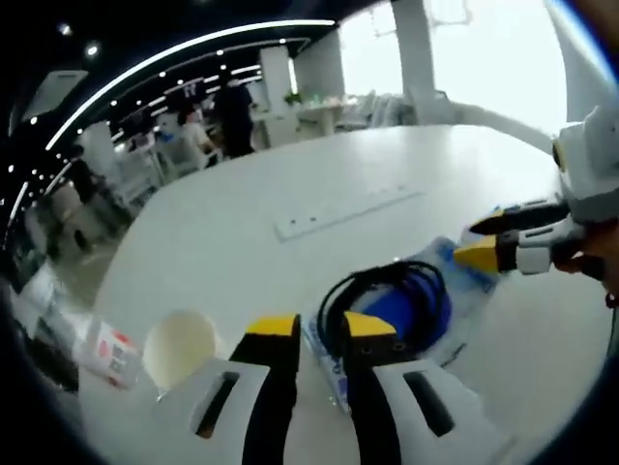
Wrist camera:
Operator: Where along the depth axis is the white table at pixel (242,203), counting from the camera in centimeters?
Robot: 42.3
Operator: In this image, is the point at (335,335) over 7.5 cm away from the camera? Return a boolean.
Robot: true
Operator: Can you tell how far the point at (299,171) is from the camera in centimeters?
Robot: 52.7
